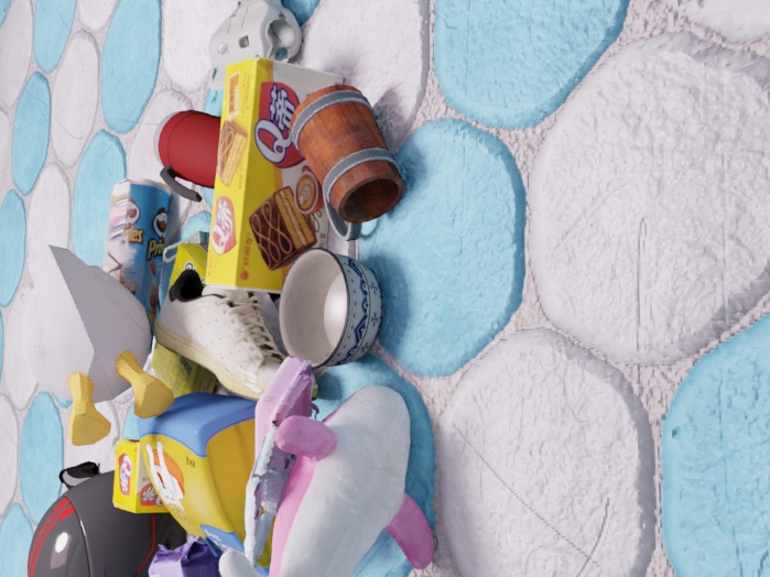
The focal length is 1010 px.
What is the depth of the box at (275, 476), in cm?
94.4
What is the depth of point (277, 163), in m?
1.003
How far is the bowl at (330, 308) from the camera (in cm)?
96.8
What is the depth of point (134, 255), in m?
1.280
